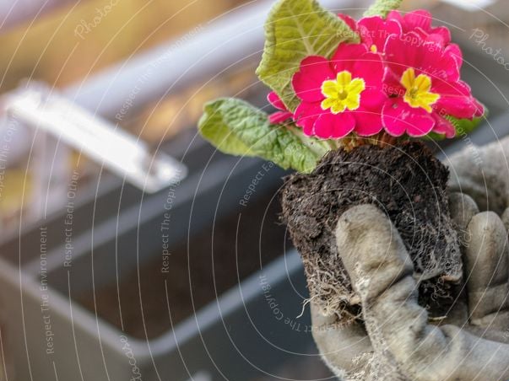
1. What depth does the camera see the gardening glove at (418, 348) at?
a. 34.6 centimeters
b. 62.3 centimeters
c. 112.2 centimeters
b
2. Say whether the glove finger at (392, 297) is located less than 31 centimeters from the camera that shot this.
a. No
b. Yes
a
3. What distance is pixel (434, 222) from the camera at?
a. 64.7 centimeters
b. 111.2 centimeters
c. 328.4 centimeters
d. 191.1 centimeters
a
